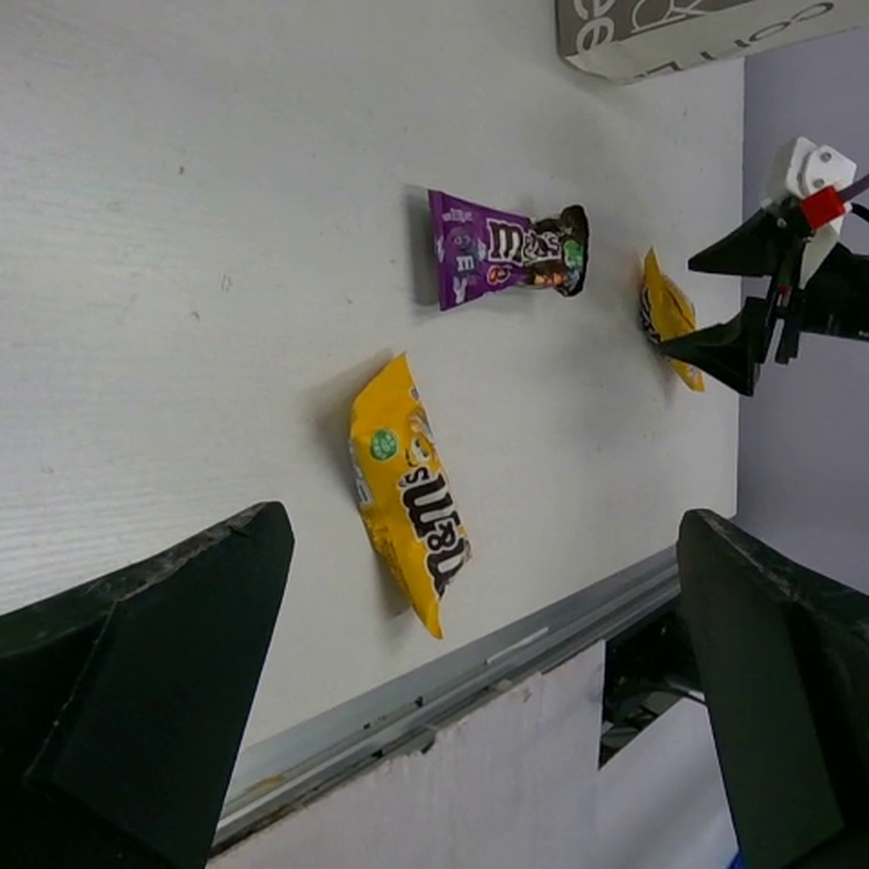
Relative to the gripper, how far over to the left or right is the yellow wrapper at (x=413, y=524)? Answer in centimetres. Just the number. Count left as positive.
Answer: 4.3
Determine how far the end effector tips are from the snack at (x=489, y=252). Answer in centimetres. Just the number.
Answer: 26.8
Determine if the end effector, advanced 8 cm along its pointing direction, would still be short of the yellow wrapper at (x=413, y=524). (yes/no)
Answer: Yes
